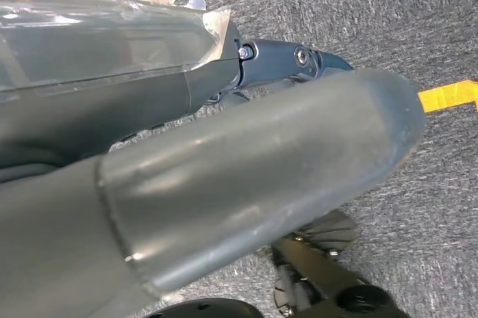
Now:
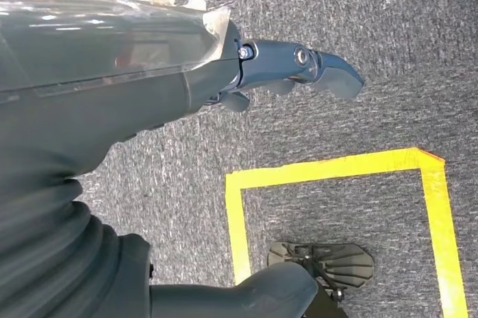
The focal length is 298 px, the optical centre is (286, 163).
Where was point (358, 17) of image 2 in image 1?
out of view
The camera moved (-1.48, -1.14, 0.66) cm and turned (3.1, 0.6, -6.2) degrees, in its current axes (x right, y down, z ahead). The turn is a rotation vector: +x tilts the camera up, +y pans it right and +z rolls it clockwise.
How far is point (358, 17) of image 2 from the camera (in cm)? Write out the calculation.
Same point in image 1: out of view, so can't triangulate
Depth ≈ 42.9 cm
